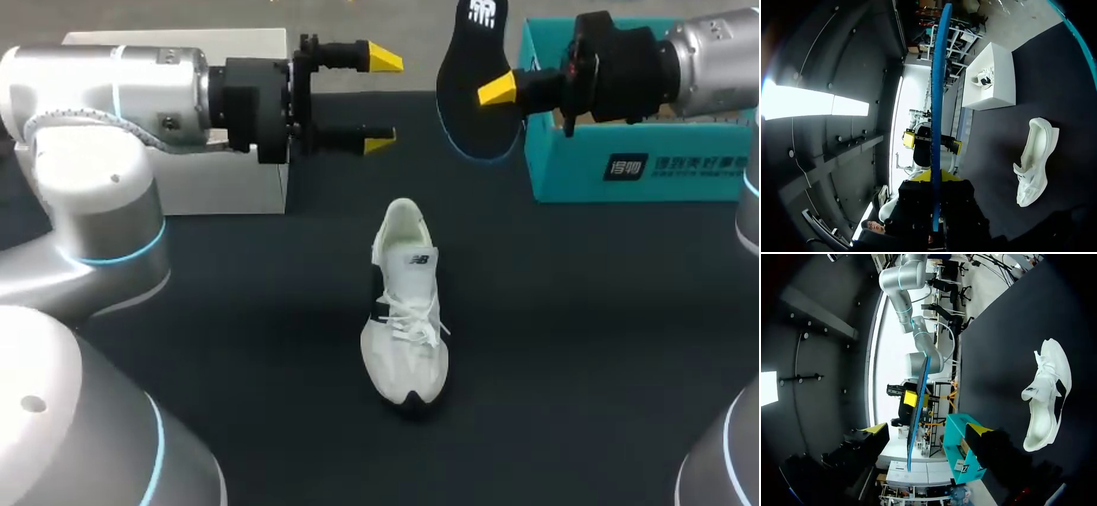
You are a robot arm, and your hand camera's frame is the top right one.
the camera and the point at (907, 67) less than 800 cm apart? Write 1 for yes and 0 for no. 1
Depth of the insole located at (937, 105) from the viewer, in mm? 68
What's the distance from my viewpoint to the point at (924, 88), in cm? 453.3
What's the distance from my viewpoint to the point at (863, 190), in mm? 3251
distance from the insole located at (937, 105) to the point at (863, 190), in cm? 506.2
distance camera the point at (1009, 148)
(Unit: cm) 41.6
